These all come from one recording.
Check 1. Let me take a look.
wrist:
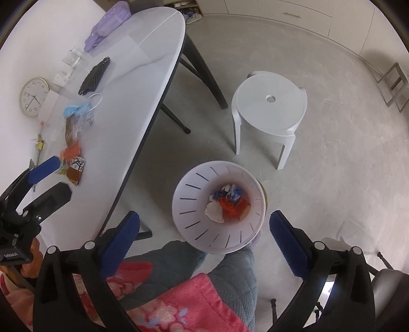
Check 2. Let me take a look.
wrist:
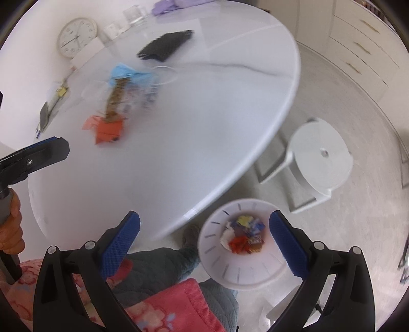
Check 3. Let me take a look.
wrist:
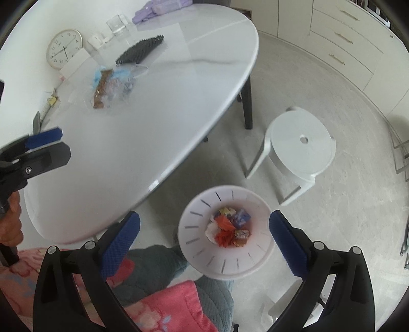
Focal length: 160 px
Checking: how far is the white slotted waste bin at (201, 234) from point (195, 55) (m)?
~0.530 meters
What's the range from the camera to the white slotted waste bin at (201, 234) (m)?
~0.515 meters
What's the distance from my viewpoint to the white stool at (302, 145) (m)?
~0.480 meters
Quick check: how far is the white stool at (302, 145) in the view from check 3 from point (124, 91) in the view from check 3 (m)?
~0.565 meters
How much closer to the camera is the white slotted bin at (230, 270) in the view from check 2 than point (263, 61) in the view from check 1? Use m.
0.599 meters
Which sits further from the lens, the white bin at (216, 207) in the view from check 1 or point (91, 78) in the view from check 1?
the white bin at (216, 207) in the view from check 1
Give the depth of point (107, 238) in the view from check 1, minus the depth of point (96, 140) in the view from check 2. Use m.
-0.175 meters
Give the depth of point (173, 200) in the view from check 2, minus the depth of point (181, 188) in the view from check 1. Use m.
-0.257 meters
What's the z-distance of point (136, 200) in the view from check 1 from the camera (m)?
~1.092 meters
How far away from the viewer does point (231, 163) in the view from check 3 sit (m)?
~0.963 meters
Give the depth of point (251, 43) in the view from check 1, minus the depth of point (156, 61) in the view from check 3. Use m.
0.771 meters
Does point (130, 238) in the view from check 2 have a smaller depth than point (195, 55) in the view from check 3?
yes
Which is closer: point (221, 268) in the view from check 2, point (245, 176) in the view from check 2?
point (221, 268) in the view from check 2
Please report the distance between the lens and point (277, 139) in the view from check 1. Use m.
~0.499 meters
